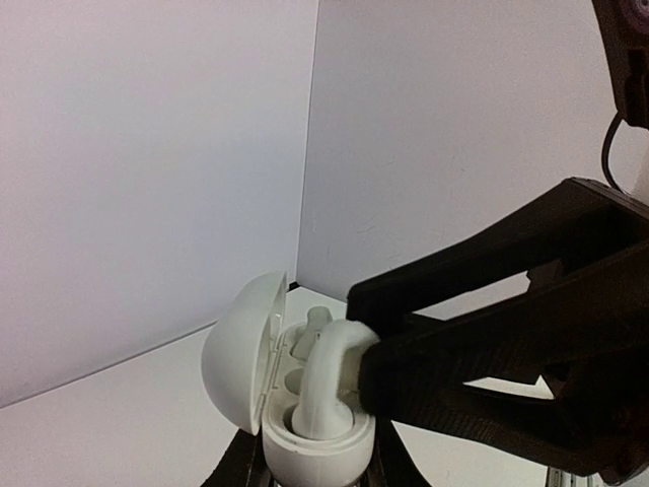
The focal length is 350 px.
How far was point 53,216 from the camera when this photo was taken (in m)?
0.429

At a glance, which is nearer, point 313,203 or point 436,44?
point 436,44

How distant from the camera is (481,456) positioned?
15.79 inches

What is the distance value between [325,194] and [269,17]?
1.578 ft

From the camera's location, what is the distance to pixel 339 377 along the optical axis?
0.229 feet

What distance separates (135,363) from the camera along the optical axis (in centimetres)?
55.4

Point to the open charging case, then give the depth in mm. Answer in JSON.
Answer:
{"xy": [305, 446], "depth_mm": 57}

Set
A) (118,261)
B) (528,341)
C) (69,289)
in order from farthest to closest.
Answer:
1. (118,261)
2. (69,289)
3. (528,341)

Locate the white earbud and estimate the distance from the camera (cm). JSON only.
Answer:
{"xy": [327, 380], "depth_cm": 6.7}

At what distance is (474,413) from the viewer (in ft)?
0.213

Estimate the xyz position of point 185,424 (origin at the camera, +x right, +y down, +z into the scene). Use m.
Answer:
(-0.193, 0.278, 0.437)

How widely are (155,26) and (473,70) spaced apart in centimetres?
64.6

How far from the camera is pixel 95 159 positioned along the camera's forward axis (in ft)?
1.546

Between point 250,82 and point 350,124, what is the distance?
276mm

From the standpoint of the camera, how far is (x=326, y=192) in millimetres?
925

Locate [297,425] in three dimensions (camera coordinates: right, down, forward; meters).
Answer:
(-0.003, 0.037, 0.061)

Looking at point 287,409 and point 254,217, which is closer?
point 287,409

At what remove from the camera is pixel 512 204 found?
0.655 meters

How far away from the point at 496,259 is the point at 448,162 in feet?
2.349
